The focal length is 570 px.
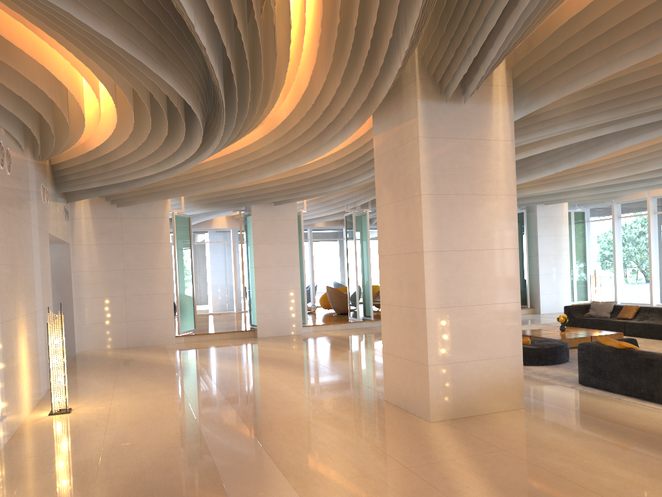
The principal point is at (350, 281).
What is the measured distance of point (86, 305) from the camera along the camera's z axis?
14085 mm

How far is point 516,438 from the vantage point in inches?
221

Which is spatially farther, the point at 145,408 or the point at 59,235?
the point at 59,235

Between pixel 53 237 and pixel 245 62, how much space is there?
678cm

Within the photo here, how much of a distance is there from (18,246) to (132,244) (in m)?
7.11

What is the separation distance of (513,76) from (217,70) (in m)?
3.42

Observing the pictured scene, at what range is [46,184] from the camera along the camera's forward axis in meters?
10.2

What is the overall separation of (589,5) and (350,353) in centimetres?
804

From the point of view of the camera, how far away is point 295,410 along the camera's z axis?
7.12m

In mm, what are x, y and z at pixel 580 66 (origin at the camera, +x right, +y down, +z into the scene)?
(2337, -2179, 5826)

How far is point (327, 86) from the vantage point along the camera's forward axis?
704 centimetres

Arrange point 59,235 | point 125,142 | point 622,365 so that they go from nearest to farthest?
point 622,365 → point 125,142 → point 59,235

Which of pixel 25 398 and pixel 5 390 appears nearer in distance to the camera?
pixel 5 390

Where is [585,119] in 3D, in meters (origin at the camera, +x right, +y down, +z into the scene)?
(3.10, -2.14, 7.58)

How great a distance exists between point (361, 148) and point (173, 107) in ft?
11.1

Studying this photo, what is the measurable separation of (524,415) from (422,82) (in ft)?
12.6

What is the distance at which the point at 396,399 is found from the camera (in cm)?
711

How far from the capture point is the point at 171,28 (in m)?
4.95

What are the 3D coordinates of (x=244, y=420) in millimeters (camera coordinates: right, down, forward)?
(-1246, 1634, 6728)

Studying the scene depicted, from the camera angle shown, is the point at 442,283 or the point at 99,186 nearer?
the point at 442,283

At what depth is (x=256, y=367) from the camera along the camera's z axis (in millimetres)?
10456

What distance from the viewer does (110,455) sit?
562 centimetres

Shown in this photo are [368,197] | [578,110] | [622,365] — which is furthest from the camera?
[368,197]
